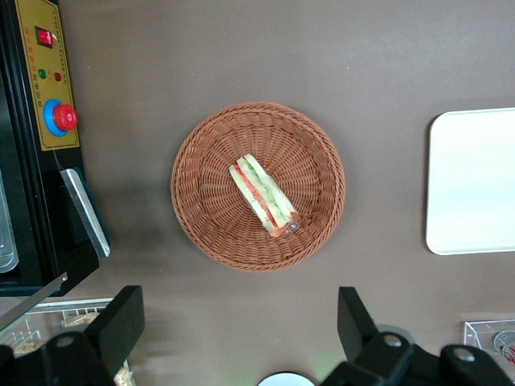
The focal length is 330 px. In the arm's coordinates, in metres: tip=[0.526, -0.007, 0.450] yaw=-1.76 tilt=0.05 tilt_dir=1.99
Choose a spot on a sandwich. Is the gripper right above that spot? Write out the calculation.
Sandwich: pixel (270, 204)
Going straight down, the gripper lands at: (269, 167)
Gap right in the image ≈ 0.003 m
Gap up in the image ≈ -0.044 m
Image right, in the arm's axes = (cos(yaw), sin(yaw)) = (cos(-1.76), sin(-1.76)) = (-0.188, -0.982)
Image up, in the arm's axes = (-sin(yaw), cos(yaw)) = (0.982, -0.188)
Move = gap right × image right + gap up × image up = 0.003 × (-0.188, -0.982) + (-0.044) × (0.982, -0.188) = (-0.044, 0.005) m
New position = tip + move = (0.526, -0.007) + (-0.044, 0.005) = (0.482, -0.002) m
Distance to move = √((-0.044)² + 0.005²) = 0.044 m
Lined up (within 0.02 m)? 0.044 ≥ 0.02, so no
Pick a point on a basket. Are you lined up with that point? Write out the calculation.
Basket: pixel (295, 151)
Going straight down, the gripper lands at: (269, 167)
Gap right in the image ≈ 0.046 m
Gap up in the image ≈ 0.028 m
Image right, in the arm's axes = (cos(yaw), sin(yaw)) = (cos(-1.76), sin(-1.76)) = (-0.188, -0.982)
Image up, in the arm's axes = (-sin(yaw), cos(yaw)) = (0.982, -0.188)
Move = gap right × image right + gap up × image up = 0.046 × (-0.188, -0.982) + 0.028 × (0.982, -0.188) = (0.019, -0.050) m
New position = tip + move = (0.526, -0.007) + (0.019, -0.050) = (0.545, -0.057) m
Distance to move = √(0.019² + (-0.050)²) = 0.053 m
Lined up (within 0.02 m)? 0.053 ≥ 0.02, so no
